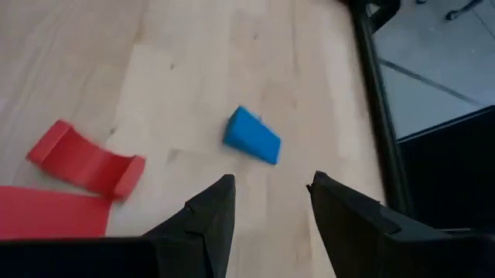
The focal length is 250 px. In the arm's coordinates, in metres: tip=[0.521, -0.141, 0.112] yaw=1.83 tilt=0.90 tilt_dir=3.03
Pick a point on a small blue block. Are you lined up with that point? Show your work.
Small blue block: at (248, 136)
Where the gripper would land if lowered vertically: (205, 219)
Offset right in the picture ≈ 0.028 m
Offset up in the picture ≈ 0.070 m
Picture right, in the arm's axes = (cos(yaw), sin(yaw)) = (cos(1.83), sin(1.83)) = (-0.256, 0.967)
Picture up, in the arm's axes = (-sin(yaw), cos(yaw)) = (-0.967, -0.256)
Move = offset right * picture right + offset up * picture up = 0.028 * (-0.256, 0.967) + 0.070 * (-0.967, -0.256) = (-0.075, 0.009) m
Target = tip + move = (0.521, -0.141) + (-0.075, 0.009) = (0.446, -0.132) m
Length of the move = sqrt((-0.075)^2 + 0.009^2) = 0.076 m
Lined up (within 0.02 m)? 0.076 >= 0.02, so no
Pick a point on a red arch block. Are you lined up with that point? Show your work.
Red arch block: at (105, 172)
Where the gripper would land if lowered vertically: (205, 219)
Offset right in the picture ≈ -0.077 m
Offset up in the picture ≈ 0.023 m
Picture right, in the arm's axes = (cos(yaw), sin(yaw)) = (cos(1.83), sin(1.83)) = (-0.256, 0.967)
Picture up, in the arm's axes = (-sin(yaw), cos(yaw)) = (-0.967, -0.256)
Move = offset right * picture right + offset up * picture up = -0.077 * (-0.256, 0.967) + 0.023 * (-0.967, -0.256) = (-0.003, -0.080) m
Target = tip + move = (0.521, -0.141) + (-0.003, -0.080) = (0.518, -0.221) m
Length of the move = sqrt((-0.003)^2 + (-0.080)^2) = 0.080 m
Lined up (within 0.02 m)? 0.080 >= 0.02, so no
